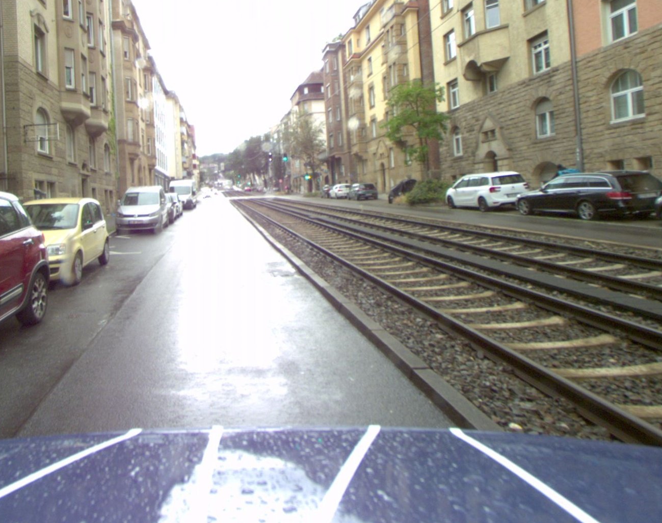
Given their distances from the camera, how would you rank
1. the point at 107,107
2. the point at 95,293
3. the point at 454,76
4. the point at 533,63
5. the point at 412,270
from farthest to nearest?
the point at 454,76 → the point at 533,63 → the point at 107,107 → the point at 412,270 → the point at 95,293

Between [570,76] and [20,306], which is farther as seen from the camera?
[570,76]

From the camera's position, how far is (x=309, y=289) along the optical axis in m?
7.78

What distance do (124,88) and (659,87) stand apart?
99.6ft

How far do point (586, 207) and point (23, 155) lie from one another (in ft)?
61.0

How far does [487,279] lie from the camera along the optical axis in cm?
867

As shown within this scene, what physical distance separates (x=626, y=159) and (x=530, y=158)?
5549 millimetres

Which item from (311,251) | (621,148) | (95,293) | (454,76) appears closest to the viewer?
(95,293)

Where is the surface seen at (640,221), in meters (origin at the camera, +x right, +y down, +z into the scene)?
(8.96, -1.41, 16.78)

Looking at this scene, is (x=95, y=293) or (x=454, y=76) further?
(x=454, y=76)

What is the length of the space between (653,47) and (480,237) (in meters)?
12.1

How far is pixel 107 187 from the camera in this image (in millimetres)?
25680

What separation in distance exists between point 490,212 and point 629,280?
13405 mm

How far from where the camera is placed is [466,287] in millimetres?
8108

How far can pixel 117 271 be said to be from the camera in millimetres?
9282

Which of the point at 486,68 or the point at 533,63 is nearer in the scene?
the point at 533,63

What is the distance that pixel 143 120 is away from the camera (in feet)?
130

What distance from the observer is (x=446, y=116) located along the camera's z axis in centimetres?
2915

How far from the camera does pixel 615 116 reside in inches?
857

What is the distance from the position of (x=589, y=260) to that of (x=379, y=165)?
38712mm

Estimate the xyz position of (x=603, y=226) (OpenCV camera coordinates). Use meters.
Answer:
(7.66, -1.21, 16.10)

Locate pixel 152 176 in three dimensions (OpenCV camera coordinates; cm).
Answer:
(-1901, -880, 4568)

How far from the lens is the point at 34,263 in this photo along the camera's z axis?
16.3 feet
